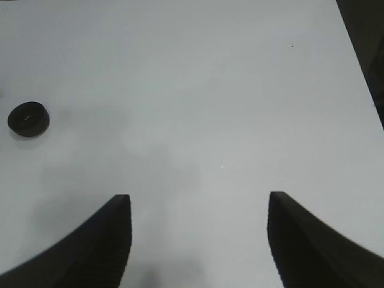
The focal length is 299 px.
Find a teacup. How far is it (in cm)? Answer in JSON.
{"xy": [27, 118], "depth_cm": 39.5}
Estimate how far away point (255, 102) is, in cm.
43.1
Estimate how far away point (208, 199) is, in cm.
35.2
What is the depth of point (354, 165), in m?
0.375
